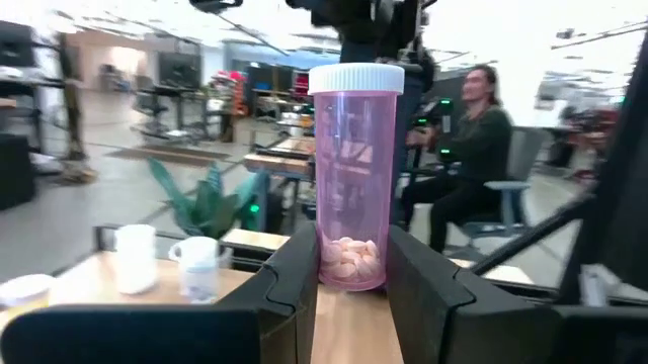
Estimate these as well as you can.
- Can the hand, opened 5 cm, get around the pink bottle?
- yes
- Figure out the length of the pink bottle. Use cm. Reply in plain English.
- In real life, the pink bottle is about 6.4 cm long.
